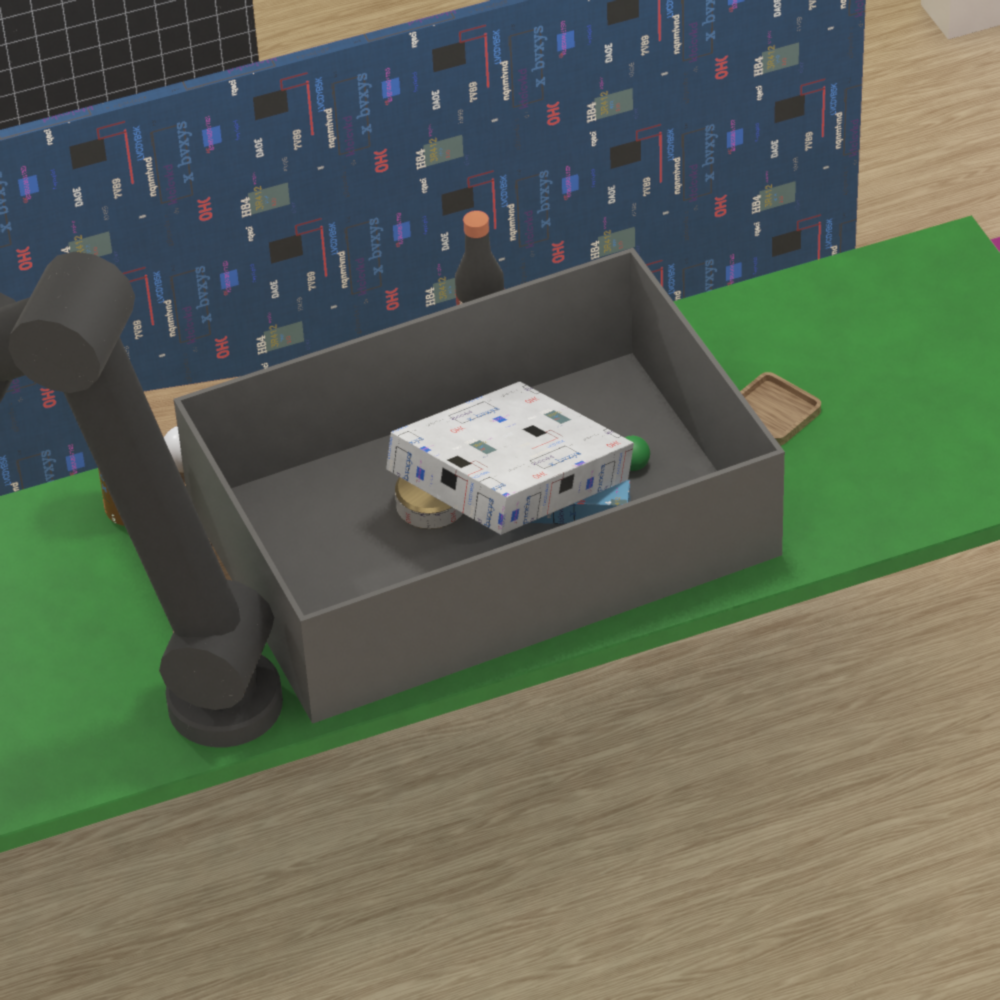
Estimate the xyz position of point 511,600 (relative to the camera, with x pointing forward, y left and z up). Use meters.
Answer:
(4.111, -0.013, -0.114)

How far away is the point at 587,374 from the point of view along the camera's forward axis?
14.745ft

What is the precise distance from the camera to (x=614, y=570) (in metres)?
4.15

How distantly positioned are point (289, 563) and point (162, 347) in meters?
0.63

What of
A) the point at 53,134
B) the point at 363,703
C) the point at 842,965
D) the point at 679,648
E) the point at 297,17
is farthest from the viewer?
the point at 297,17

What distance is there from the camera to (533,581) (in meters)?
4.11

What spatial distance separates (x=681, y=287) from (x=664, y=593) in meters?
0.97

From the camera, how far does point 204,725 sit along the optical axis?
4.06 meters

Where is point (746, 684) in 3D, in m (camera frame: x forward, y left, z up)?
(5.339, -0.364, -0.273)

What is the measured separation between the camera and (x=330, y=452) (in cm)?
440.7

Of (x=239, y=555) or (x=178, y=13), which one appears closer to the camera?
(x=239, y=555)

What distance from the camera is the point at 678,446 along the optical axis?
173.11 inches

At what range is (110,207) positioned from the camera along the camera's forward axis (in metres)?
4.62

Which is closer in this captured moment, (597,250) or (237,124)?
(237,124)

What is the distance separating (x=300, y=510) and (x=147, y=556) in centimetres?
44.5

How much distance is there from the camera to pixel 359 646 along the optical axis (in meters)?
4.05

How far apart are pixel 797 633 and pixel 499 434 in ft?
4.15
